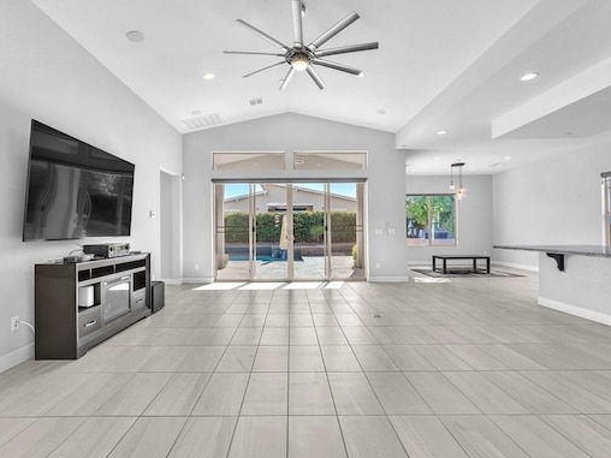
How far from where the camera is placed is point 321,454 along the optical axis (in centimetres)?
173

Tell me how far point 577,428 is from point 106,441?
2.62m

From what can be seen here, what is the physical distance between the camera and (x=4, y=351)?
2.75 meters

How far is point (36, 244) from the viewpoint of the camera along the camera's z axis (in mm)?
3148

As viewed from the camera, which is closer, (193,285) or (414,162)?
(193,285)

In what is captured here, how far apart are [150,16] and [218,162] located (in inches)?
162

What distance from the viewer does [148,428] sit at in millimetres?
1937

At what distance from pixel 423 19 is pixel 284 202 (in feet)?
15.5

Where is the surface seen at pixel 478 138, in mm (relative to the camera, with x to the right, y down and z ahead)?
(3460, -1822, 7042)

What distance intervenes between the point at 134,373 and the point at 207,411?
984 millimetres

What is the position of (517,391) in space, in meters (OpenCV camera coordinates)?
(1.48, 1.14, 2.48)

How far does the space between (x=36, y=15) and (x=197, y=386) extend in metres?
3.72

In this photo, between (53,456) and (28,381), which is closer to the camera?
(53,456)

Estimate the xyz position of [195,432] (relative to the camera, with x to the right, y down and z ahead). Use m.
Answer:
(-0.63, 1.15, 1.92)

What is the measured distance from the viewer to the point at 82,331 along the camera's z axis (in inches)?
123

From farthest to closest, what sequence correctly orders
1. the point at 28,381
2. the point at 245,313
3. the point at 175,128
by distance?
the point at 175,128, the point at 245,313, the point at 28,381

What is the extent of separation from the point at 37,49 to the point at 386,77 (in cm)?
437

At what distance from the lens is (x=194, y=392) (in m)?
2.41

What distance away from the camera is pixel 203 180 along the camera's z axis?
7.50 metres

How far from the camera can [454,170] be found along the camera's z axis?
10.8 m

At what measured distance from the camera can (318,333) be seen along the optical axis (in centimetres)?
385

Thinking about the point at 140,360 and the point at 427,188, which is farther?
the point at 427,188

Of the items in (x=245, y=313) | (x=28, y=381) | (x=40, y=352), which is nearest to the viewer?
(x=28, y=381)
